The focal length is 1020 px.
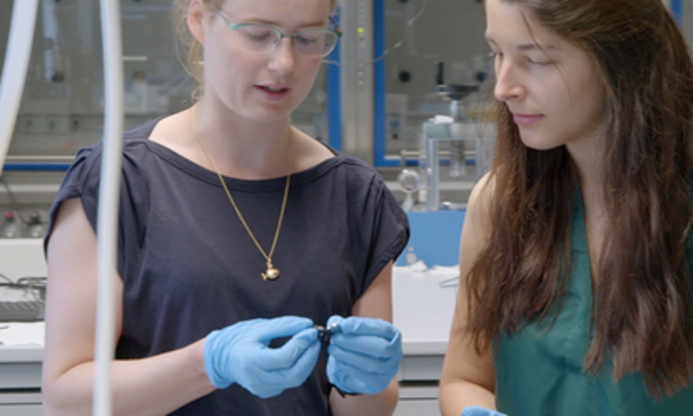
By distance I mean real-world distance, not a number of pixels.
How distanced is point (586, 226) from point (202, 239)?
476 millimetres

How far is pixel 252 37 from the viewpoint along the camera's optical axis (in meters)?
1.21

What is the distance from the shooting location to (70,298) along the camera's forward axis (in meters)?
1.17

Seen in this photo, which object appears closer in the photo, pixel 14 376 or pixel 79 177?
pixel 79 177

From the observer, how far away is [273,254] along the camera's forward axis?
1.25 metres

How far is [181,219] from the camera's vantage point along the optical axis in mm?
1240

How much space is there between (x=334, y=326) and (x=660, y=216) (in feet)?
1.30

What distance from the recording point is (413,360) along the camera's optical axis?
226 cm

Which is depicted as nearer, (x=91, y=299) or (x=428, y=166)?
(x=91, y=299)

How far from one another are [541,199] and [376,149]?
2960mm

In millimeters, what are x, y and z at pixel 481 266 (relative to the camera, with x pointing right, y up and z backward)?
(172, -74, -1289)

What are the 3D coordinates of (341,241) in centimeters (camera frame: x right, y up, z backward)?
(-1, -4, -129)

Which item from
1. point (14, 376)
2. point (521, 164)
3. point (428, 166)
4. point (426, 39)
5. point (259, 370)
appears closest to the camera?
point (259, 370)

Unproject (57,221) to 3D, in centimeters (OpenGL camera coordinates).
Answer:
(-34, -2, -121)

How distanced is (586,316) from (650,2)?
378mm

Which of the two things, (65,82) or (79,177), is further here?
(65,82)

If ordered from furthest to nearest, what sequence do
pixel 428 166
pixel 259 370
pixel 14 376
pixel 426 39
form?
1. pixel 426 39
2. pixel 428 166
3. pixel 14 376
4. pixel 259 370

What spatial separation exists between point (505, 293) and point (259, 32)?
43 centimetres

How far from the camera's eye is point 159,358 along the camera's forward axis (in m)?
1.14

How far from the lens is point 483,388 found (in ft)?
4.41

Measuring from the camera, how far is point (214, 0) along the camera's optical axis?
124cm

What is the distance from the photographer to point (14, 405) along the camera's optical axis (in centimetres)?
223

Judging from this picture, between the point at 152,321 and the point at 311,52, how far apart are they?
14.8 inches
